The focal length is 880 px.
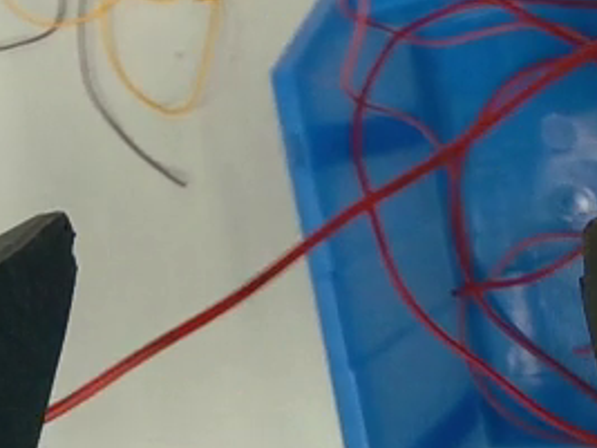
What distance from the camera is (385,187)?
373 mm

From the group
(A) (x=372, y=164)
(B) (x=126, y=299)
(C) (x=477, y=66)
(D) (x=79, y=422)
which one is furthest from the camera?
(D) (x=79, y=422)

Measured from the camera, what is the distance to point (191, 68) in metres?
0.484

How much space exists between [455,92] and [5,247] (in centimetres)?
30.9

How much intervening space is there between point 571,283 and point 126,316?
26.9cm

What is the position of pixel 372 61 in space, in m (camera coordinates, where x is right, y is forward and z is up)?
(0.032, 0.369, 0.069)

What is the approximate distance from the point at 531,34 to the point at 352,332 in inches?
6.15

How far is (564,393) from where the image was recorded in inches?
15.90

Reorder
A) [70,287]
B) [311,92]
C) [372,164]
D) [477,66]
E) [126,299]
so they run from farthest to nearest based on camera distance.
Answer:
[126,299] → [477,66] → [372,164] → [311,92] → [70,287]

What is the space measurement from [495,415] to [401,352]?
0.269 feet

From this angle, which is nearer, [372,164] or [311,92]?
[311,92]

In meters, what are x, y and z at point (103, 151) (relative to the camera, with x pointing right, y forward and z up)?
(-0.116, 0.526, 0.044)

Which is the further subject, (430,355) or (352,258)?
(430,355)

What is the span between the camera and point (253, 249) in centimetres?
48.2

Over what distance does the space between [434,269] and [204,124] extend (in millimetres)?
160

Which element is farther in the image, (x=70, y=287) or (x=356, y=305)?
(x=356, y=305)

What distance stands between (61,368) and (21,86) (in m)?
0.180

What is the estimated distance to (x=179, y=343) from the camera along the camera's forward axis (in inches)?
20.47

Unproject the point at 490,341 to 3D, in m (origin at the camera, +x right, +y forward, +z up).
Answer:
(0.091, 0.417, -0.055)

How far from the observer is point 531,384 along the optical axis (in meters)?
0.410

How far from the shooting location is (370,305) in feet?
1.151

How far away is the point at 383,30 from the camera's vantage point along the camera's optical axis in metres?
0.372

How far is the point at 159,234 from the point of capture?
0.514 meters
